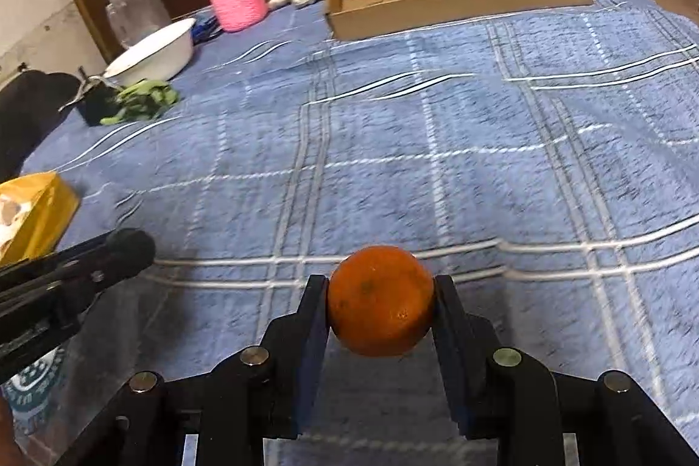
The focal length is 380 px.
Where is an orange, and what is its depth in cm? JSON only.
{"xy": [380, 308], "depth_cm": 9.8}
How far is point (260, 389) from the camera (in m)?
0.068
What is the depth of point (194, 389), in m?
0.067
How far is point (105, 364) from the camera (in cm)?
15.5
